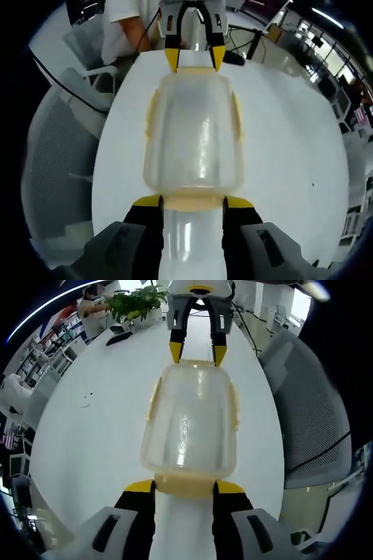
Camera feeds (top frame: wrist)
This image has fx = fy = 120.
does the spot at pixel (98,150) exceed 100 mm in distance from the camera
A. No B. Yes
B
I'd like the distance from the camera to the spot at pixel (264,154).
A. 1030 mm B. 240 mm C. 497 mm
B
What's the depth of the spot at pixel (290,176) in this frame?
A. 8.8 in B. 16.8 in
A
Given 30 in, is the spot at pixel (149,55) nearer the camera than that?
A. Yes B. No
A
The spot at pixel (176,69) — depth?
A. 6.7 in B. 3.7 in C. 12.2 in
A
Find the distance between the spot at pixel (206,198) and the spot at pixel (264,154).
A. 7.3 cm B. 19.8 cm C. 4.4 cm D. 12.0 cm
B
